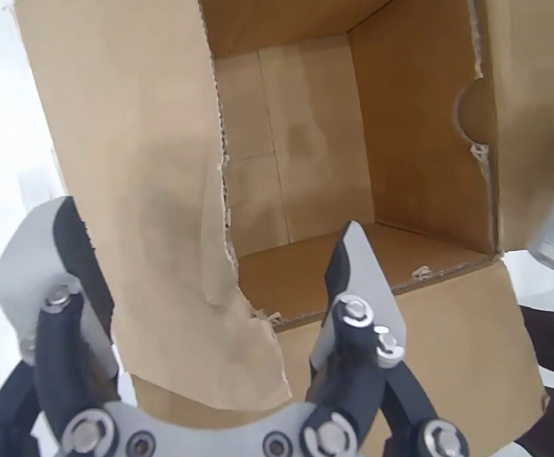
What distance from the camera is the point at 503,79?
0.824 feet

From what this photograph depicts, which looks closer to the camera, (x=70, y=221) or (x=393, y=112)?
(x=70, y=221)

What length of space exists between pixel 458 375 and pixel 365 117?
0.266m

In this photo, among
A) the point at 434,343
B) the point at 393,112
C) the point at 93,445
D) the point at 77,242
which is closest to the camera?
the point at 93,445

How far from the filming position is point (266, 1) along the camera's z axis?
22.9 cm

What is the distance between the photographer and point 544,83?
0.830 ft

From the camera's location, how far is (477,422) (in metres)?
0.246

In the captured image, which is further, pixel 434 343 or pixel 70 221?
pixel 434 343

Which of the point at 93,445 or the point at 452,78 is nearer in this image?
the point at 93,445

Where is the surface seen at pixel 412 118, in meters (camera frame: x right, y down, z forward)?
(0.126, -0.103, 0.324)

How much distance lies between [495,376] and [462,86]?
21.8cm

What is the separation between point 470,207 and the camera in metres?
0.298

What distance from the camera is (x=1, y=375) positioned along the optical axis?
0.302m

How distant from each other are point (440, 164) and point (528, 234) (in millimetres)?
86

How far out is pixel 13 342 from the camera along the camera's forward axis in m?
0.300

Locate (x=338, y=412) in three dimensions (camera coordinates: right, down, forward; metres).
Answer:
(0.012, 0.038, 0.069)

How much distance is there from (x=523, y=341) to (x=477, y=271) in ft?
0.199

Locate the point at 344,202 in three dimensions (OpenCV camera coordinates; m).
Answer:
(0.078, -0.031, 0.402)

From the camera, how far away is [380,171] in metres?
0.387

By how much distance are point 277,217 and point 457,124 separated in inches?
7.36

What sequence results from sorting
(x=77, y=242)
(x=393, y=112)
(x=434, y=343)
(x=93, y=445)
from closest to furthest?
(x=93, y=445)
(x=77, y=242)
(x=434, y=343)
(x=393, y=112)

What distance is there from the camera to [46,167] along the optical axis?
288mm

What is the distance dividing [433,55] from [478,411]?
274 millimetres
